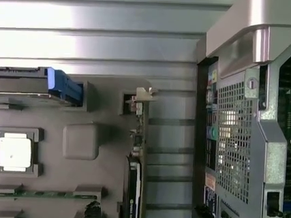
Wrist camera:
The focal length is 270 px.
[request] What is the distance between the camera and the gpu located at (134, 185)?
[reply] 28.7 cm
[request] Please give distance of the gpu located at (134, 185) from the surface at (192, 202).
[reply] 11.3 cm
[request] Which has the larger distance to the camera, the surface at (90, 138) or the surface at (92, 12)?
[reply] the surface at (92, 12)
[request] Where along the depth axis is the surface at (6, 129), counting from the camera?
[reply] 34.3 cm
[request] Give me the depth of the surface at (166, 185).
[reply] 37.1 cm
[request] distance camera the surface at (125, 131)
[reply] 36.4 cm
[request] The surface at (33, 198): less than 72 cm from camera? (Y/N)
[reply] Y
